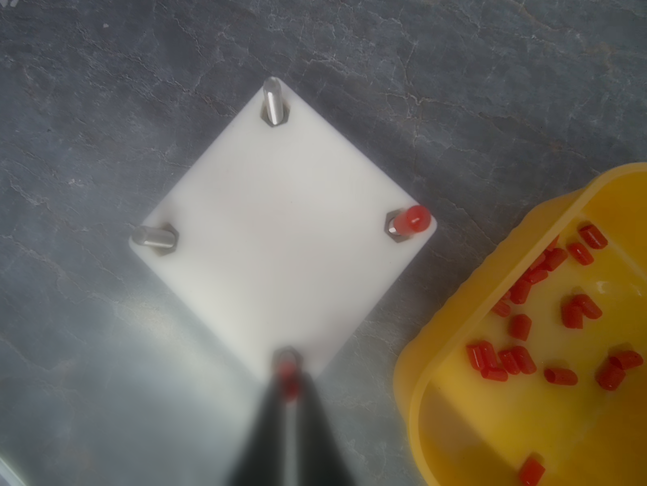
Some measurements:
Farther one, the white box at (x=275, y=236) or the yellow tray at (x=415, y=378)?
The yellow tray, I'd say.
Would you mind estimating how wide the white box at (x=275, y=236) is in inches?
4.2 inches, roughly.
